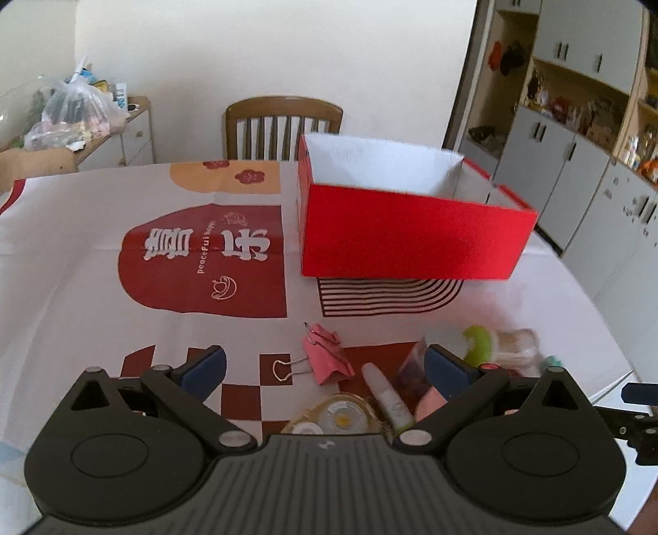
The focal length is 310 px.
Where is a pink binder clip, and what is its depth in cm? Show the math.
Location: (329, 356)
Edge pixels: (313, 373), (317, 323)
Span in pixels = √((317 - 313)² + (373 - 323)²) = 50 px
True span ≈ 4.6 cm
Depth = focal length · true span / span in pixels = 310 · 4.6 / 50 = 28.5 cm
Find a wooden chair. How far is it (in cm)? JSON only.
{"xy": [283, 107], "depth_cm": 105.0}
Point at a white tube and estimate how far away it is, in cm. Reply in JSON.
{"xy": [386, 393], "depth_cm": 24.0}
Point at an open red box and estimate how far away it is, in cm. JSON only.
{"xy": [411, 231], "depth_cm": 30.3}
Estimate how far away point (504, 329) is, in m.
0.332
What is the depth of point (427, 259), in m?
0.331
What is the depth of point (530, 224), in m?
0.313
